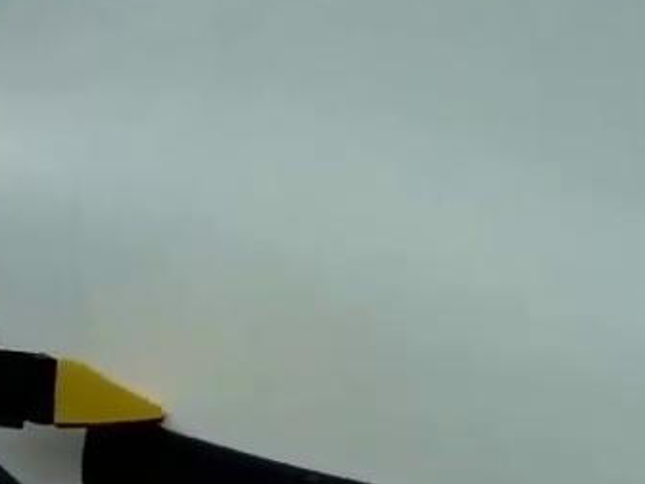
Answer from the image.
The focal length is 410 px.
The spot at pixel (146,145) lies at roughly 19cm from the camera.
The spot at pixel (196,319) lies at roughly 15cm from the camera.
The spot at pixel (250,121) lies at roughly 18cm from the camera.
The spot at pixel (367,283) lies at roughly 14cm from the camera.
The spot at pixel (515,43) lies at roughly 17cm from the camera.
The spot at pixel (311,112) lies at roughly 17cm from the camera.
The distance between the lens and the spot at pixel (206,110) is 19cm.
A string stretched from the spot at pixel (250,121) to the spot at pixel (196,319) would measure 9cm.
